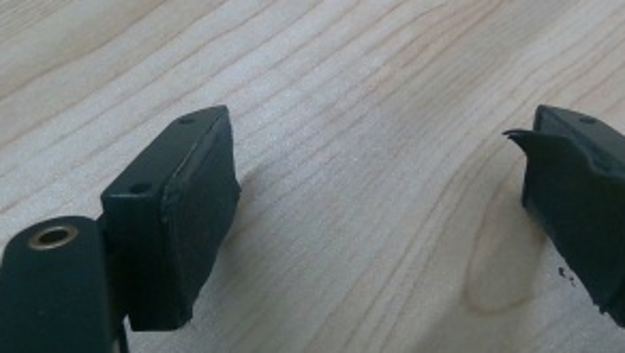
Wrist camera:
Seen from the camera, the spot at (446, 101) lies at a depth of 5 inches.
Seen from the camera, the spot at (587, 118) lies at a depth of 3 inches.
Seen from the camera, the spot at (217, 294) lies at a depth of 4 inches.
